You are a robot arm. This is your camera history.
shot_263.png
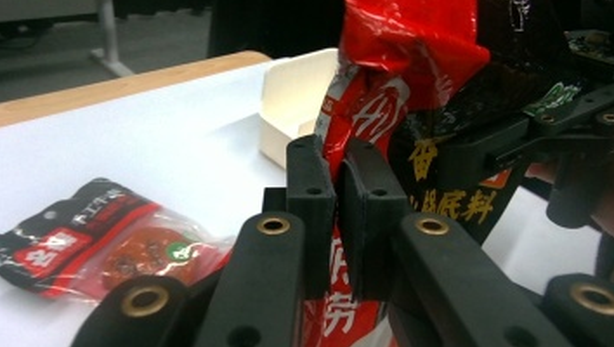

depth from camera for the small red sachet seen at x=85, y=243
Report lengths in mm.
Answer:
The small red sachet seen at x=85, y=243 lies at roughly 263 millimeters from the camera.
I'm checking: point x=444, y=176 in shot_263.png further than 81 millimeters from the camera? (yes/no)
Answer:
Yes.
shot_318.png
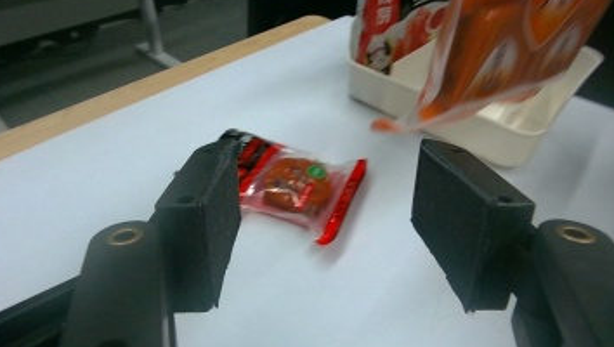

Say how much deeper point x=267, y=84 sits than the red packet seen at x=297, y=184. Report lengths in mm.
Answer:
The front-to-back separation from the red packet seen at x=297, y=184 back to point x=267, y=84 is 163 millimeters.
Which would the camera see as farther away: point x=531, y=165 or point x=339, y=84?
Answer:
Of point x=531, y=165 and point x=339, y=84, the camera is farther from point x=339, y=84.
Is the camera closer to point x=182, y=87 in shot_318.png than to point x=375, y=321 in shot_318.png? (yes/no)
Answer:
No.
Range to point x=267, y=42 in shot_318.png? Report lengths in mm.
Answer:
The camera sees point x=267, y=42 in shot_318.png at a depth of 600 millimeters.
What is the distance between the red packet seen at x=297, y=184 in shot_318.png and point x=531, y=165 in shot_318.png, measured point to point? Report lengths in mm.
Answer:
The 3D distance between the red packet seen at x=297, y=184 in shot_318.png and point x=531, y=165 in shot_318.png comes to 259 millimeters.
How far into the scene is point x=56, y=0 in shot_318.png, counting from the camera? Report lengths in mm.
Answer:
Along the camera's viewing axis, point x=56, y=0 in shot_318.png is 1437 millimeters out.
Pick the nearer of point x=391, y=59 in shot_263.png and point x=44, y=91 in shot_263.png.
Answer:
Looking at point x=391, y=59 in shot_263.png and point x=44, y=91 in shot_263.png, the camera sits closer to point x=391, y=59 in shot_263.png.
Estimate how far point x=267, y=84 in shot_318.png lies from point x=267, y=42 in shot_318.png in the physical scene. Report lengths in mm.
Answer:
The distance of point x=267, y=42 in shot_318.png from point x=267, y=84 in shot_318.png is about 151 millimeters.
